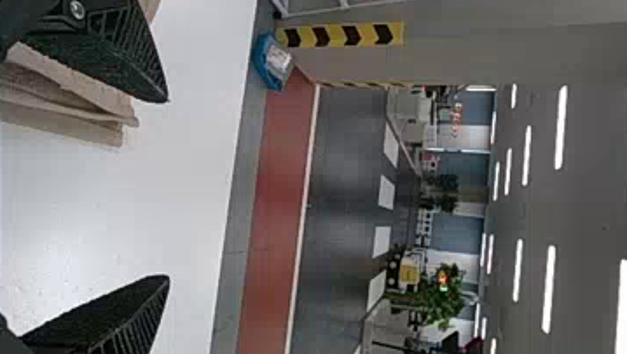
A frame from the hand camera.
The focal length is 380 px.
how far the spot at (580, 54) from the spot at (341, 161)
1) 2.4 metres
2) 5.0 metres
1
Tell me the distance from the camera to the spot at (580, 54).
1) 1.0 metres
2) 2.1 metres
2
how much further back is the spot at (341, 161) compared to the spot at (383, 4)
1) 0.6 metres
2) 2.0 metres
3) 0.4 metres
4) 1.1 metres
2
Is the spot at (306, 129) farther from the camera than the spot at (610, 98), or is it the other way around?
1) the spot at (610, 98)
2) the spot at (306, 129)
1
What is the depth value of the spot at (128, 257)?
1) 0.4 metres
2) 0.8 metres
1
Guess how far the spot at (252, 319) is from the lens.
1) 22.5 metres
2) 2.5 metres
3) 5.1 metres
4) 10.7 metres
2
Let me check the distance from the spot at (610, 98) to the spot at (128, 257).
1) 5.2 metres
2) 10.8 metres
1
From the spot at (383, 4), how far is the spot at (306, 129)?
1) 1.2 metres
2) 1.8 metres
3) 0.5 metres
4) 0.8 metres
1
